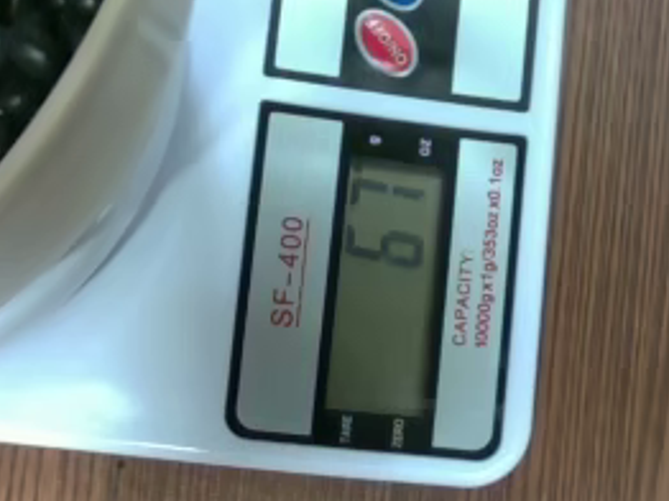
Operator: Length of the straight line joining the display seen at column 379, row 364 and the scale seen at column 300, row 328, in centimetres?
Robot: around 1.7 cm
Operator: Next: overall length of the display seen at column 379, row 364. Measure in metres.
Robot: around 0.051 m
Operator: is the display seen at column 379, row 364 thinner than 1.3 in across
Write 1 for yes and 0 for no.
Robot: 1
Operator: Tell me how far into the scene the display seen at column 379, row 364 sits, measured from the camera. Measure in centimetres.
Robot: around 16.6 cm
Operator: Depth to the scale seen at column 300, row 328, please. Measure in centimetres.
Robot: around 16.5 cm
